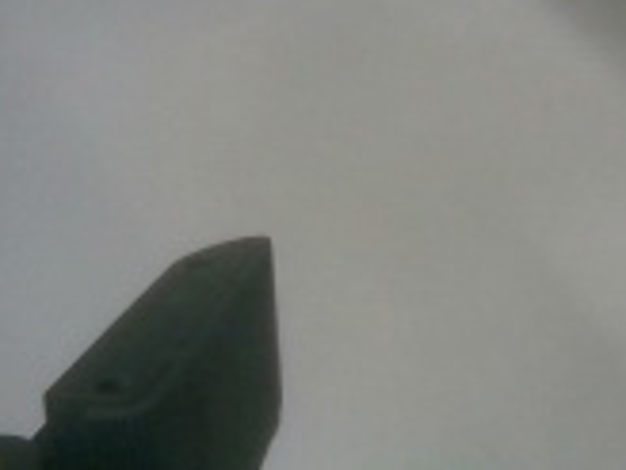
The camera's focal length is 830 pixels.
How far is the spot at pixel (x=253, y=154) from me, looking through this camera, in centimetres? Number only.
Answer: 24.1
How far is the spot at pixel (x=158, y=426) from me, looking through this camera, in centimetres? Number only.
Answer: 7.1
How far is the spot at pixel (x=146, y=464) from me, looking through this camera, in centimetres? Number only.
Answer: 7.0
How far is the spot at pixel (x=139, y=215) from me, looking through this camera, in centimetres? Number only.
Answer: 23.9
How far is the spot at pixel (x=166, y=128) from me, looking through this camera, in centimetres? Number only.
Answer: 25.3
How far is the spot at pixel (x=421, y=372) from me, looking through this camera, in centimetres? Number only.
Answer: 19.8
